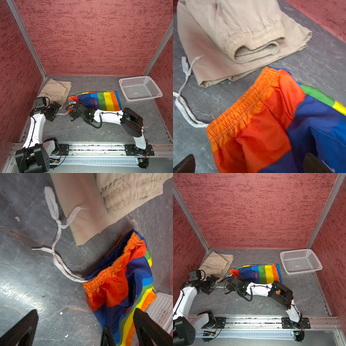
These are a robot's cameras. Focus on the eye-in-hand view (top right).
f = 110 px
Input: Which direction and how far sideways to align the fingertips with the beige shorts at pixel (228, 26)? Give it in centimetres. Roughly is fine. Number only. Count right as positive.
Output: -4
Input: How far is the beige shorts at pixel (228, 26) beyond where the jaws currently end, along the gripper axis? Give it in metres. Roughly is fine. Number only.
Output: 0.23
